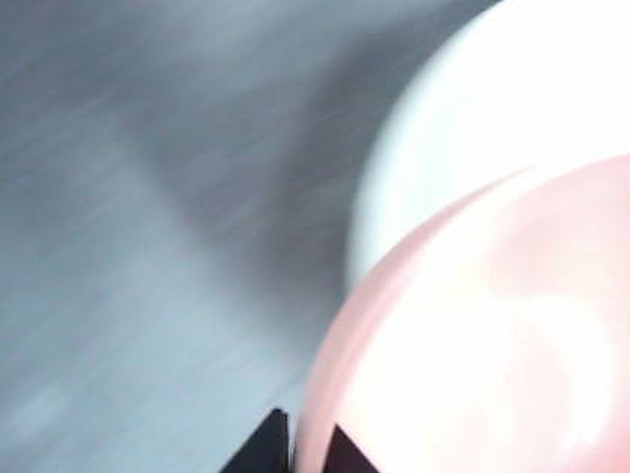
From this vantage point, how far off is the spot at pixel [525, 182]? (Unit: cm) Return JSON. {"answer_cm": 11.9}
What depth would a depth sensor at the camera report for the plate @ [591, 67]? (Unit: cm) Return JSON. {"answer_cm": 25.7}
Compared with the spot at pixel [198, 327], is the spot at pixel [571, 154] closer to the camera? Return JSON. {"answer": true}
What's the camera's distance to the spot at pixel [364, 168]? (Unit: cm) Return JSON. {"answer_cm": 24.4}
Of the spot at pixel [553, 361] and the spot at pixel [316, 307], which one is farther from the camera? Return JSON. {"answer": "spot at pixel [316, 307]"}
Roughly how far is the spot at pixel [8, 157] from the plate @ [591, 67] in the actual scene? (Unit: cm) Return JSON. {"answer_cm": 20.5}
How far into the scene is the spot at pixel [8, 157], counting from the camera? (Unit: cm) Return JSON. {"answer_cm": 21.7}
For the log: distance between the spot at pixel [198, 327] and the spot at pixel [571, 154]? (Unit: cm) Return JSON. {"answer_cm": 14.3}
